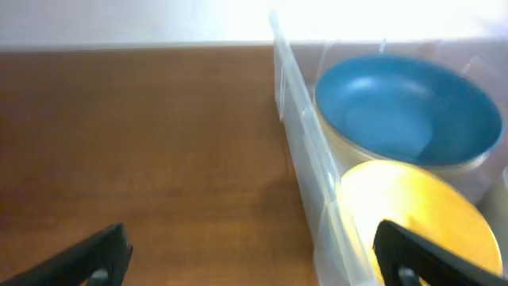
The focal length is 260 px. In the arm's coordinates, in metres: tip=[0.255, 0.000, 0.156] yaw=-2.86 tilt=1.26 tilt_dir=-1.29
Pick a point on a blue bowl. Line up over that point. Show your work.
Blue bowl: pixel (409, 111)
Where the gripper would land: below the image
Offset right in the image ≈ 0.218 m
Offset up in the image ≈ 0.246 m
Image right, in the arm's axes = (cos(yaw), sin(yaw)) = (cos(-2.86), sin(-2.86)) = (-0.961, -0.278)
Image up, in the arm's axes = (-sin(yaw), cos(yaw)) = (0.278, -0.961)
Move = offset right × image right + offset up × image up = 0.218 × (-0.961, -0.278) + 0.246 × (0.278, -0.961) = (-0.141, -0.297) m
Goal = tip + move = (0.255, 0.000) + (-0.141, -0.297) = (0.114, -0.297) m
Length of the move = √((-0.141)² + (-0.297)²) = 0.329 m
Lined up before moving (within 0.02 m)? 0.329 ≥ 0.02, so no
